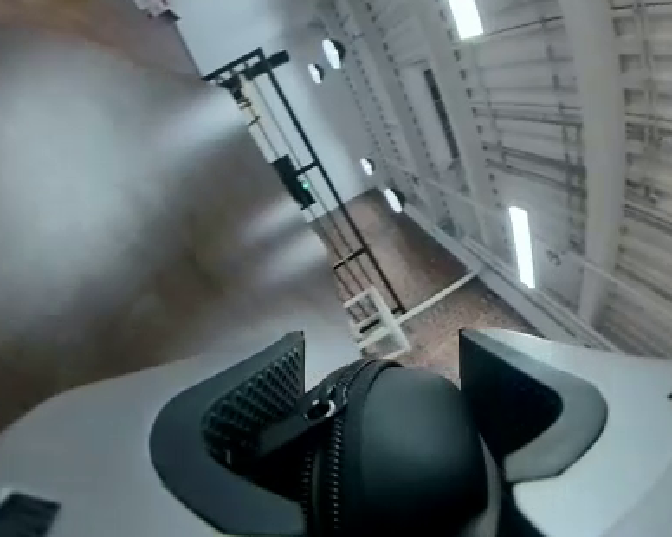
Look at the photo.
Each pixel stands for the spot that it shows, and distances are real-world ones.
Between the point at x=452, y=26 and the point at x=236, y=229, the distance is three hundred twenty-three centimetres.
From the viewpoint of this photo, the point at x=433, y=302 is four hundred thirty-six centimetres away.
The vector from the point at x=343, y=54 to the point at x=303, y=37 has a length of one hundred seventy-seven centimetres.
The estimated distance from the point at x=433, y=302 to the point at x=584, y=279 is two hundred fifty-one centimetres.
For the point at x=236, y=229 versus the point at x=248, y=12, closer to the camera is the point at x=236, y=229.
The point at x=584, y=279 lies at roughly two hundred two centimetres from the camera.
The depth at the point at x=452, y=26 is one hundred eighty-six centimetres.
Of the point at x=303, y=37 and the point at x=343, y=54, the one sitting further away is the point at x=303, y=37.
